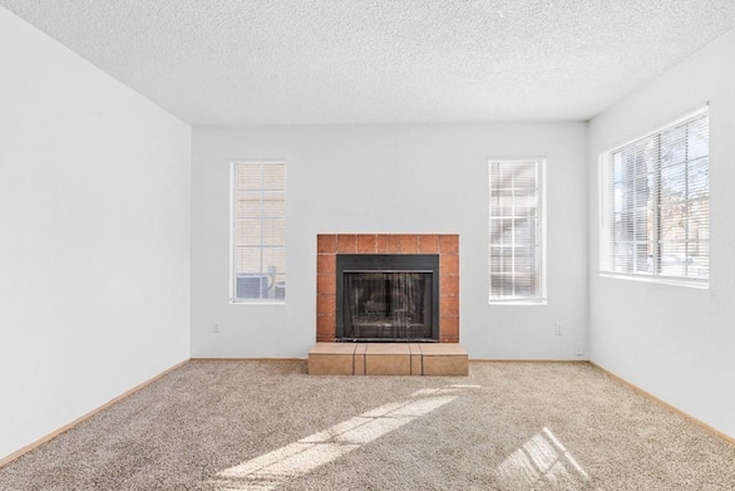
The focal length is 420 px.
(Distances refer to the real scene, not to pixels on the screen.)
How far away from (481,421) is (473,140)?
2.85m

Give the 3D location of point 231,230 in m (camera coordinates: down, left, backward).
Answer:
(-0.16, 1.48, -4.62)

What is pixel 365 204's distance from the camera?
14.8ft

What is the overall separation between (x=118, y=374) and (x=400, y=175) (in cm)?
315

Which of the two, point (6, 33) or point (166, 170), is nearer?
point (6, 33)

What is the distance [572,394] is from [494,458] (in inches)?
56.2

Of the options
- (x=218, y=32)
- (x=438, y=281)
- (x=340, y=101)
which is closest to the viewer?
(x=218, y=32)

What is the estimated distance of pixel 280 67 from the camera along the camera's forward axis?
10.1ft

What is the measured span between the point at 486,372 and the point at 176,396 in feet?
9.08

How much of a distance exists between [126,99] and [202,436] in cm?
271

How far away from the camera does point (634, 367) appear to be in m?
3.53

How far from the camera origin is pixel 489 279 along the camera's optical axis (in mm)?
4447

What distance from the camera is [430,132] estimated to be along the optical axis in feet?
14.7

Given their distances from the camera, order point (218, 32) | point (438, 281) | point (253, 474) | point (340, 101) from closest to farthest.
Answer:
point (253, 474) → point (218, 32) → point (340, 101) → point (438, 281)

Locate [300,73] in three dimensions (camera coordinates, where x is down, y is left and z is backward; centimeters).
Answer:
(-129, 50, -319)

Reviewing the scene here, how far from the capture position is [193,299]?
4.56m

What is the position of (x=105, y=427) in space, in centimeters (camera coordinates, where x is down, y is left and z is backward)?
(121, 174, -281)

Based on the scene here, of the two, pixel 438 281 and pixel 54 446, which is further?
pixel 438 281

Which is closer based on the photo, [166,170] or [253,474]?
[253,474]

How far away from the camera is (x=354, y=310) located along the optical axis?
4.52m

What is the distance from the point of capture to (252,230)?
15.3ft

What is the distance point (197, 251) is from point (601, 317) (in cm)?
421

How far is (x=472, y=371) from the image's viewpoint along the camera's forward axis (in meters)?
4.08
